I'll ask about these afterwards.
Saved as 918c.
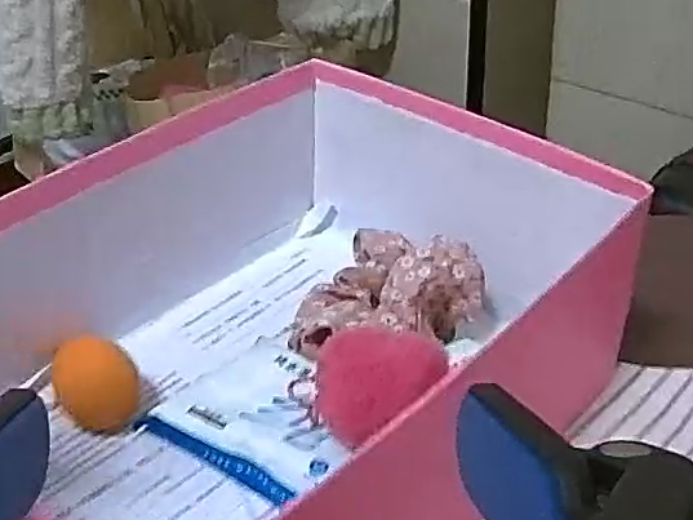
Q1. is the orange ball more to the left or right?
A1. Left.

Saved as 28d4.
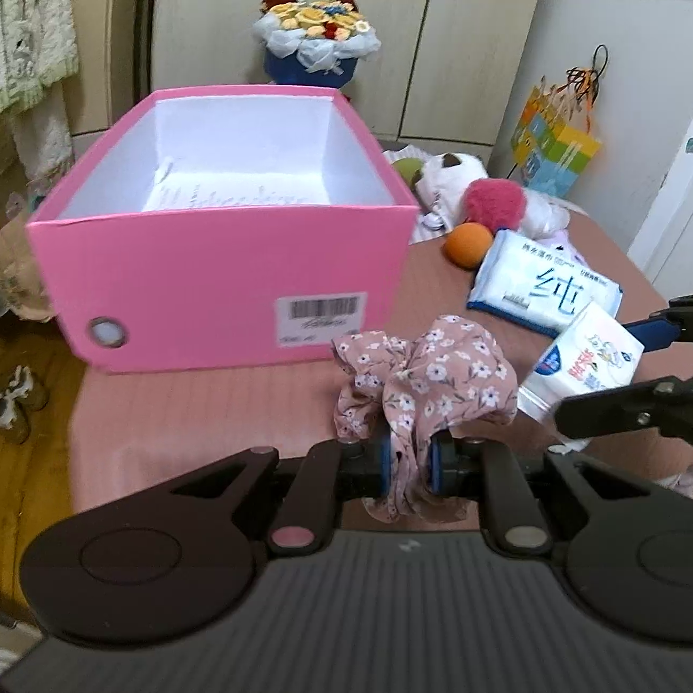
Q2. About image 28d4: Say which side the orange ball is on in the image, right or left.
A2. Right.

